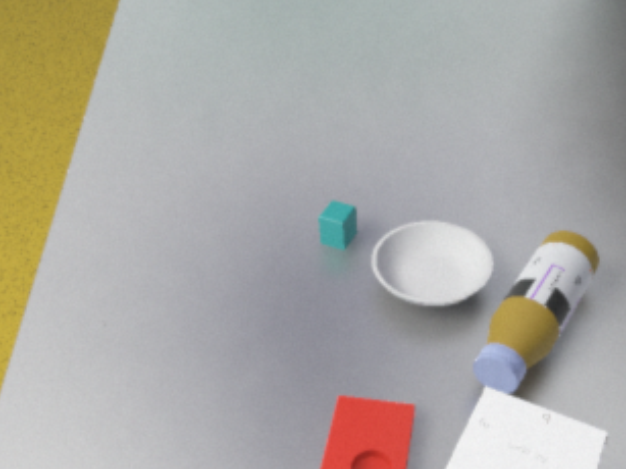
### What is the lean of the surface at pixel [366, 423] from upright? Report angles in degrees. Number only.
90

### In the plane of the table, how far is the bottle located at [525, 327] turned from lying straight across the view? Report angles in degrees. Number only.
54

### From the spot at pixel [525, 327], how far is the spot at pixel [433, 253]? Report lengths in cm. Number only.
12

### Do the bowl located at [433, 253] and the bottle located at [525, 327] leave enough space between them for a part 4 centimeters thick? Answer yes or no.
No

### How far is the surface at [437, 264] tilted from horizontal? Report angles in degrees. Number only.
2

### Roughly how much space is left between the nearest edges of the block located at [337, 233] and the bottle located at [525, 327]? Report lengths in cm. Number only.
14

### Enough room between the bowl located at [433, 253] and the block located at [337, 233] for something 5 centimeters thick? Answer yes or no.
No

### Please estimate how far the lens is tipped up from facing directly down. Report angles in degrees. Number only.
50

